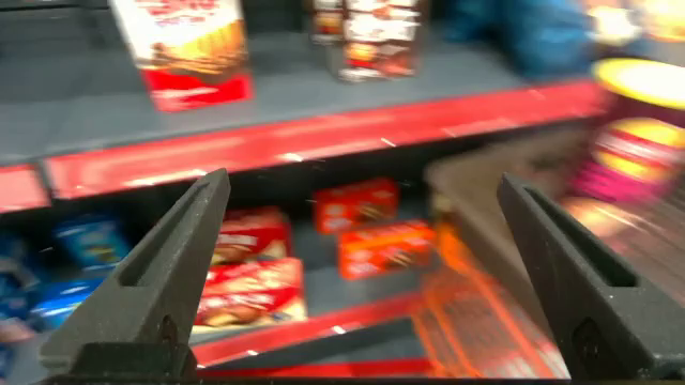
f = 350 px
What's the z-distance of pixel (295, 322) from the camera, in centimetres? The depth is 53.9 centimetres.
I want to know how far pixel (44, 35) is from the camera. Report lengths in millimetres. Estimated at 498 millimetres.
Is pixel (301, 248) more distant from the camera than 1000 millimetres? Nope.
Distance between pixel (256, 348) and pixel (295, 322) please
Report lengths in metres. Around 0.067 metres, point to point.
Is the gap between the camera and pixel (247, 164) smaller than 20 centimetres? Nope.
